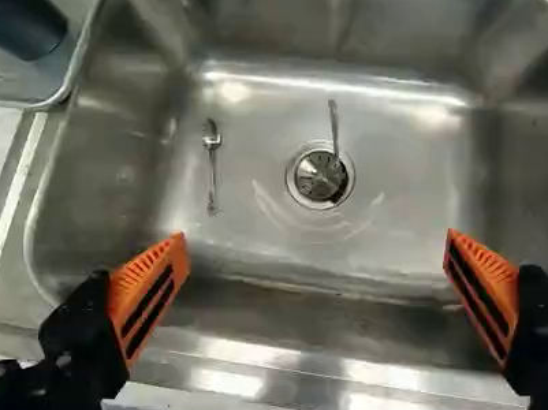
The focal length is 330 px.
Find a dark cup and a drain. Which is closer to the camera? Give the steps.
Dark cup: pixel (2, 11), depth ≈ 29.4 cm
Drain: pixel (320, 182), depth ≈ 54.5 cm
Depths: 29.4 < 54.5
Answer: dark cup
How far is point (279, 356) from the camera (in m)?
0.28
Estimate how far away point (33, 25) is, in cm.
32.5
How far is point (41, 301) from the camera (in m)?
0.30
